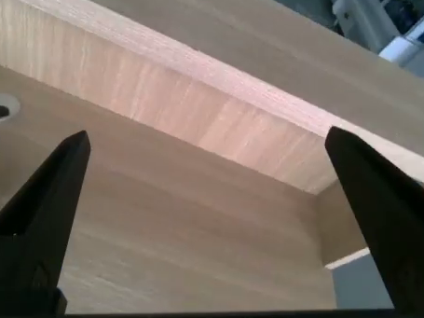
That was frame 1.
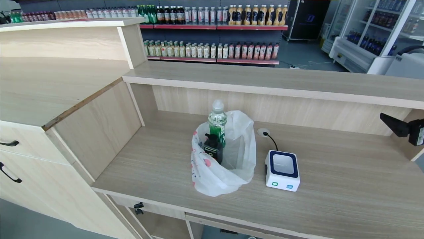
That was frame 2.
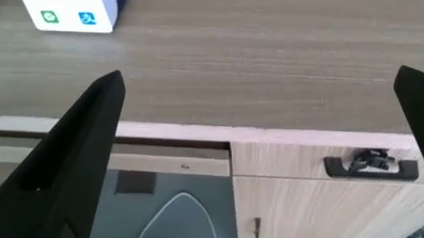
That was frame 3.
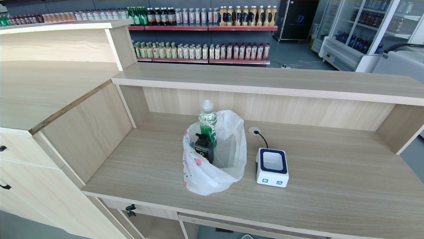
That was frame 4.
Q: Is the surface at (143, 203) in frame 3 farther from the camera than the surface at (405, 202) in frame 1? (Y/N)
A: Y.
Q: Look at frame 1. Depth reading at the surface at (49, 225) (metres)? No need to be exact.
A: About 0.08 metres.
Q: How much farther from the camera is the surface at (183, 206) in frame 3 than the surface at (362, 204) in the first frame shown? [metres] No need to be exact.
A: 0.86 metres.
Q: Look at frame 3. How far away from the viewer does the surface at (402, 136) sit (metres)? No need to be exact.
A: About 0.32 metres.
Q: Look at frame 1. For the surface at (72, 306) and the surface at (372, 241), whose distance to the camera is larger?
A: The surface at (72, 306).
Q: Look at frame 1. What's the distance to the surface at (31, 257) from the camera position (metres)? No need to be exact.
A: About 0.07 metres.
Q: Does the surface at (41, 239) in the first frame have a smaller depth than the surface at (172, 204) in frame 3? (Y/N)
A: Y.
